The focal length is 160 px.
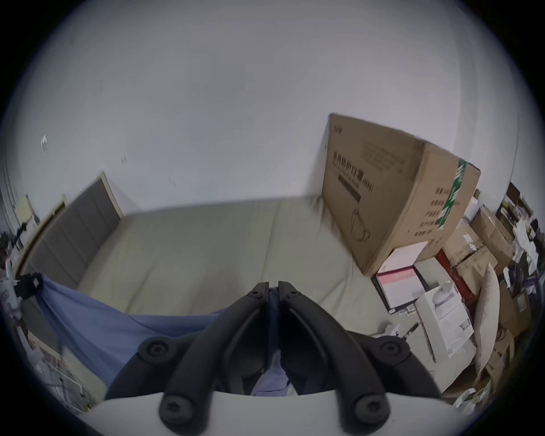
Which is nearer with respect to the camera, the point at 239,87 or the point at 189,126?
the point at 239,87

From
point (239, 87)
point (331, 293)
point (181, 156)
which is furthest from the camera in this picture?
point (181, 156)

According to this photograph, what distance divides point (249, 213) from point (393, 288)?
2.440 feet

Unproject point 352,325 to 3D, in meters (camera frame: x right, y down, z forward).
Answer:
(0.243, 0.326, 0.382)

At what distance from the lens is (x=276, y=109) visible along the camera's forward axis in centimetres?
65.7

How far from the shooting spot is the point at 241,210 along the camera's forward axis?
2.825ft

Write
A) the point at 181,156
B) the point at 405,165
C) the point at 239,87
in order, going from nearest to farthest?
the point at 405,165 → the point at 239,87 → the point at 181,156

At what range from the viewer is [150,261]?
22.47 inches

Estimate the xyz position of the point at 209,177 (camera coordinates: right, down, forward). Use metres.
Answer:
(-0.353, -0.225, 0.836)

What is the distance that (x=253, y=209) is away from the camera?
2.836ft

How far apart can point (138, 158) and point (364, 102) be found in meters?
1.29

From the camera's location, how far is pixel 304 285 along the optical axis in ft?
1.67

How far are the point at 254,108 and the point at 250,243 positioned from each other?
626mm

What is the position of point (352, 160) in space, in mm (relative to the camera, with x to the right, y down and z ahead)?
(310, -224, 549)

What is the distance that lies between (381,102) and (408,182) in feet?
2.16

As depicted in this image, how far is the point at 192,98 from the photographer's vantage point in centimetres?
56.8

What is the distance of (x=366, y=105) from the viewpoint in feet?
2.00

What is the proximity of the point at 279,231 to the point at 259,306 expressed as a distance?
0.65m

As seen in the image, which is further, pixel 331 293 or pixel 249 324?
pixel 331 293

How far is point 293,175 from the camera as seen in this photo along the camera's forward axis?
0.88 metres

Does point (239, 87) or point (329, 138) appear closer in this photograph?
point (239, 87)

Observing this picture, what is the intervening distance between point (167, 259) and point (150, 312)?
0.806ft

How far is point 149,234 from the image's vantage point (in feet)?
2.32
